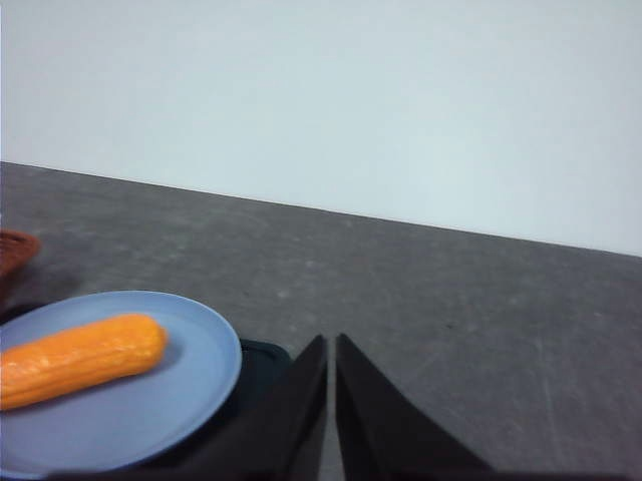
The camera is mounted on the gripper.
In this picture, how far from the camera is the corn at [78, 358]? Give it in mm. Answer in JSON.
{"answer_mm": 328}
Looking at this photo, what's the depth of pixel [488, 411]? Give it in mm. Answer in JSON.
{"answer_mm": 387}
What is the distance between the camera and the plate at [191, 381]? Give it in mm. Answer in JSON.
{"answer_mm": 360}
distance camera pixel [616, 61]
Give it in mm. Answer in JSON.
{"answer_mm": 624}
How far is the corn at [78, 358] located from the plate at [191, 381]? Give it in mm. Answer in JSON.
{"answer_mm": 82}
Distance from camera to pixel [343, 70]: does it exceed 2000 mm? Answer in JSON.
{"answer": false}
Which is farther away in this picture, pixel [541, 26] or pixel [497, 392]? Answer in JSON.
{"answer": "pixel [541, 26]"}
